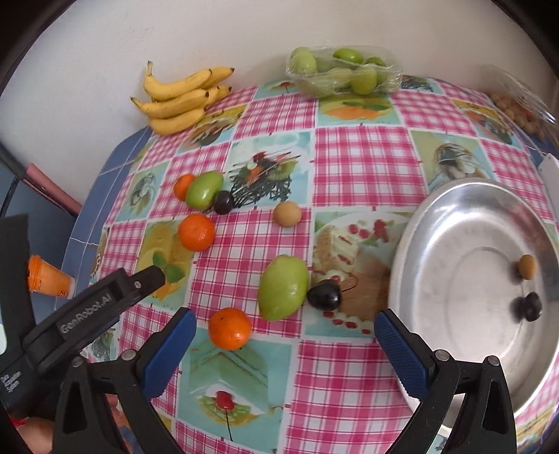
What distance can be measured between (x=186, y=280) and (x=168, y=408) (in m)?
0.158

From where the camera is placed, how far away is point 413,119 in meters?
0.219

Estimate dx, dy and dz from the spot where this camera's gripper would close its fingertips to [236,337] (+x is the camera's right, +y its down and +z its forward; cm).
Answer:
(-3.9, 3.6, 2.7)

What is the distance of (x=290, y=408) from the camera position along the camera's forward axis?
145mm

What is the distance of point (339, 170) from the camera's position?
221mm

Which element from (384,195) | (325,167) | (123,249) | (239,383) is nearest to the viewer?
(239,383)

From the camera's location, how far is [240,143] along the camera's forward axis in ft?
0.929

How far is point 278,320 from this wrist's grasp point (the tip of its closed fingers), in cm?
5.9

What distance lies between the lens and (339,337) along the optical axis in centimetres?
16.0

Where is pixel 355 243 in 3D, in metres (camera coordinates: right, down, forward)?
(0.065, -0.002, 0.187)

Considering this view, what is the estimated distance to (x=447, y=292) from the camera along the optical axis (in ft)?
0.474

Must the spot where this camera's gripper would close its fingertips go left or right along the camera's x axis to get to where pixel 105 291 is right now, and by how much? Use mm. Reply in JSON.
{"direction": "left", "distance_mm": 98}

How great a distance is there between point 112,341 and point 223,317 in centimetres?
23.0

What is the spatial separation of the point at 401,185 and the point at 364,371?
0.181 meters

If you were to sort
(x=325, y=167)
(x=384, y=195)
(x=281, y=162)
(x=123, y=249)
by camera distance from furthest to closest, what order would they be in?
(x=123, y=249) > (x=281, y=162) > (x=325, y=167) > (x=384, y=195)

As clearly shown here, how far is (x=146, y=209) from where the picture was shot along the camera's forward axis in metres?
0.298

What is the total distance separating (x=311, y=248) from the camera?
0.197 metres

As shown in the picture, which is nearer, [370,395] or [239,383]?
[370,395]

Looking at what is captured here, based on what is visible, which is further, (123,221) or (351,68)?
(123,221)

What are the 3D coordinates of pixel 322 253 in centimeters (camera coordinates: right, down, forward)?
(3.5, 0.7, 19.2)

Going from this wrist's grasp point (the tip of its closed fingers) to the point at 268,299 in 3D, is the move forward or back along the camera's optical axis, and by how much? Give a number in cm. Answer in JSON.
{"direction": "forward", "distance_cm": 2.7}

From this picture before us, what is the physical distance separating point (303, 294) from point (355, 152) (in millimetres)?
174

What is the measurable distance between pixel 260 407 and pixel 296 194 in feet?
0.700

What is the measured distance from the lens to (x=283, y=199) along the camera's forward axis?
22.5 cm

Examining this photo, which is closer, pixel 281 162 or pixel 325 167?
pixel 325 167

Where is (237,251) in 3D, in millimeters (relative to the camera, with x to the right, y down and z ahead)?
(-48, 6, 218)

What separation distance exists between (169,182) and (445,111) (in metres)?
0.459
